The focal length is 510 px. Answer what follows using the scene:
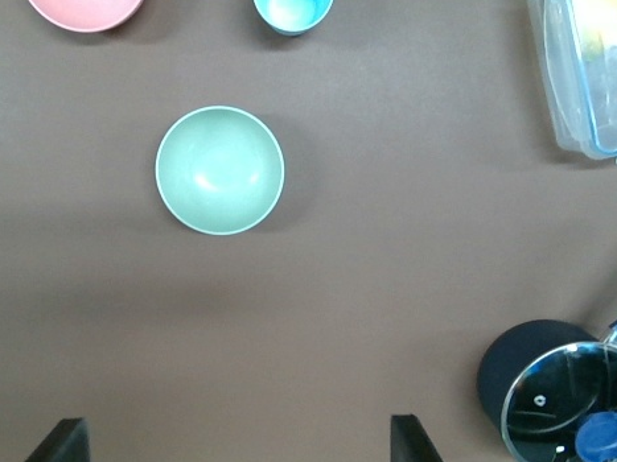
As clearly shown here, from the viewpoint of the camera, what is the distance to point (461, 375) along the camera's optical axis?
0.658m

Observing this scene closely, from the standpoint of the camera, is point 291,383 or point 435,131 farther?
point 291,383

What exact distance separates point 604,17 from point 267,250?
1.436 ft

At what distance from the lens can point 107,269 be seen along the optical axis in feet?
1.992

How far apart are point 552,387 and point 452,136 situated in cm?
30.4

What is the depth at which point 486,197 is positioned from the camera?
61.6cm

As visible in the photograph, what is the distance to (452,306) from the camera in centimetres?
63.9

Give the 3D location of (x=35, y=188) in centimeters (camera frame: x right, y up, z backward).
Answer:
(-32.3, 5.1, -58.3)

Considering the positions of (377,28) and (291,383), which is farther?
(291,383)

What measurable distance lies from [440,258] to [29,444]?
0.582 meters

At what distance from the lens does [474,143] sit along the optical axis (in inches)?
23.76

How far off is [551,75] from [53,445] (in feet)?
1.954

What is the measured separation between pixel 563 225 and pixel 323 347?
325 millimetres

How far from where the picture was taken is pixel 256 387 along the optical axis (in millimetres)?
647

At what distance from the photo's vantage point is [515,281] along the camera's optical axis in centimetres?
63.8

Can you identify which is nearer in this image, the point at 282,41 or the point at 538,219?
the point at 282,41

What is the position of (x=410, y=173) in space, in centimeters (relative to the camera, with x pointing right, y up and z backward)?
(11.8, 6.7, -60.6)

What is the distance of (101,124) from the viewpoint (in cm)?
57.5

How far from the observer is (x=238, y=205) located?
58.3 centimetres

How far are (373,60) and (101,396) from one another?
1.742ft

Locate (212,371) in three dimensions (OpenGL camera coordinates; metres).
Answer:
(-0.122, -0.178, -0.639)
